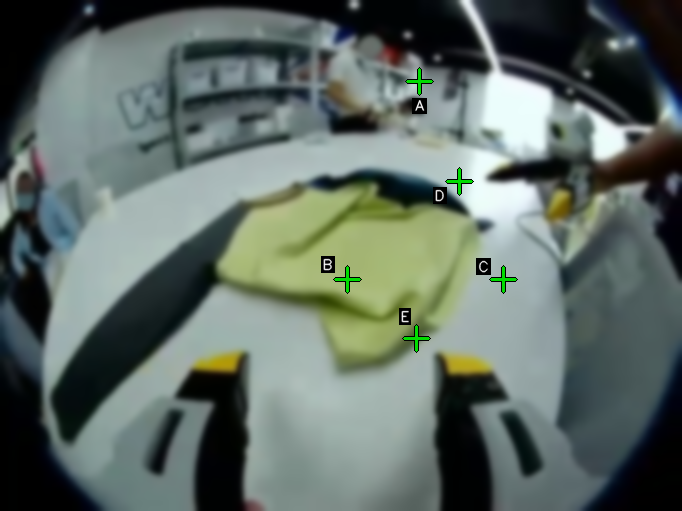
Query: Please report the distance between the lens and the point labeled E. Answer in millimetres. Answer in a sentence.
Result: As far as I can tell, the point labeled E is 172 mm from the camera.
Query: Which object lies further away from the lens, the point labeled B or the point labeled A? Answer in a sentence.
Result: In terms of distance to the camera, between the point labeled B and the point labeled A the larger belongs to the point labeled A.
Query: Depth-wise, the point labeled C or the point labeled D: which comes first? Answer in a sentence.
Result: In this photo, of the point labeled C and the point labeled D, the one closer to the camera is the point labeled C.
